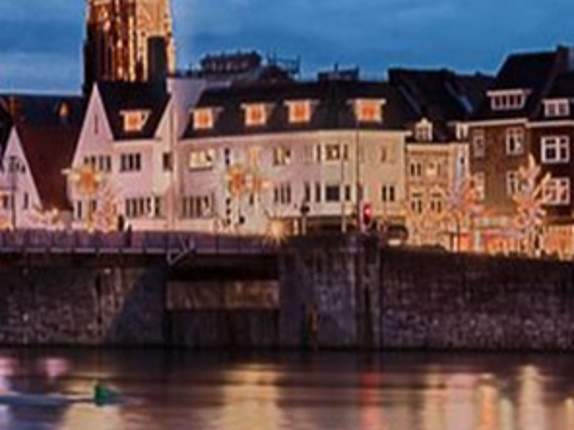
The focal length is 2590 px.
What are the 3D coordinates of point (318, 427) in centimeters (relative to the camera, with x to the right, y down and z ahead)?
(69, 454, 5560)

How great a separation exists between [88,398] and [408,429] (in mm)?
13642

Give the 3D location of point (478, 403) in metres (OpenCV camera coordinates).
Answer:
(4.63, 4.59, 62.89)

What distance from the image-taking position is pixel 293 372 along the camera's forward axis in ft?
257

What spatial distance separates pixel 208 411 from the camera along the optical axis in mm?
60787

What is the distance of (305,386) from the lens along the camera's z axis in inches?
2789

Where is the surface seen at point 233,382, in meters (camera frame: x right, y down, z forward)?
(-1.50, 4.74, 73.44)

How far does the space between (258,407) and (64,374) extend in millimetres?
17379

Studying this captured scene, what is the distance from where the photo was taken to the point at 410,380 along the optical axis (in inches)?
2870

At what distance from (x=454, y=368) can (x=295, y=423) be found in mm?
22737

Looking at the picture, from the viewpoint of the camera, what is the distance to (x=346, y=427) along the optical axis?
55570 mm

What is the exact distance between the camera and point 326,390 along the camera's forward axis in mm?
68752

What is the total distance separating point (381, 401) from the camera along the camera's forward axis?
63811 mm

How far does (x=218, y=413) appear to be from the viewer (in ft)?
197

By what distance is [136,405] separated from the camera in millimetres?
63094
